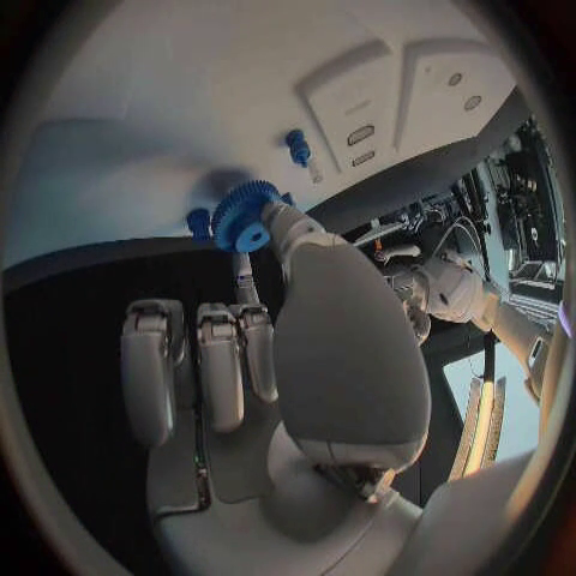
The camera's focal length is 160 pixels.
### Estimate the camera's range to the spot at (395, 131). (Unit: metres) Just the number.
0.096

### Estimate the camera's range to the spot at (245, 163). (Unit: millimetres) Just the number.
103

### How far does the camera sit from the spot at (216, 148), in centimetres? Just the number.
7.9

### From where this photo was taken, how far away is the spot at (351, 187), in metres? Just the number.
0.204

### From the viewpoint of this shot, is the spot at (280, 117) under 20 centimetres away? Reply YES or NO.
YES

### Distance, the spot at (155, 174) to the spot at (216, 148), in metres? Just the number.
0.041

